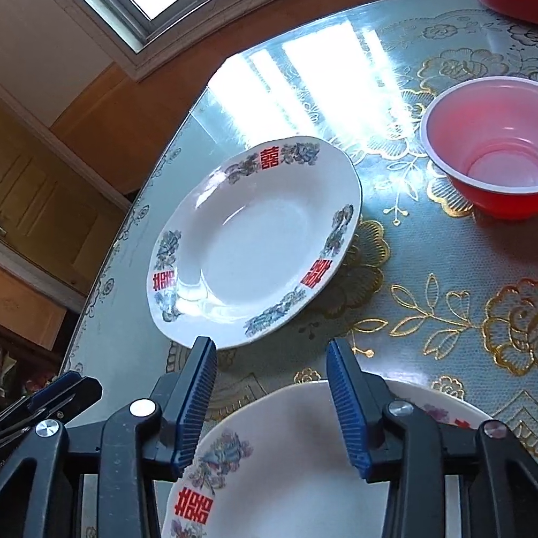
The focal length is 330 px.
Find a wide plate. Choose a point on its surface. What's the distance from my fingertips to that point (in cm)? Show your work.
Where the fingertips would meet: at (273, 348), depth: about 12.9 cm
Wide plate: at (258, 237), depth: about 28.6 cm
Ahead = object depth - fingertip depth = 28.6 - 12.9 = 15.7 cm
Right of the fingertips: about -1.2 cm
Down from the fingertips: about -5.4 cm
Distance = sqrt(ahead^2 + right^2 + down^2) = sqrt(15.7^2 + (-1.2)^2 + (-5.4)^2) = 16.6 cm
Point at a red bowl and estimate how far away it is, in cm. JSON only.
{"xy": [511, 143], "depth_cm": 18.7}
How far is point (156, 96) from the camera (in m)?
1.591
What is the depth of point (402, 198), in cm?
23.7
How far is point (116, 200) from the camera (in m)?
2.558
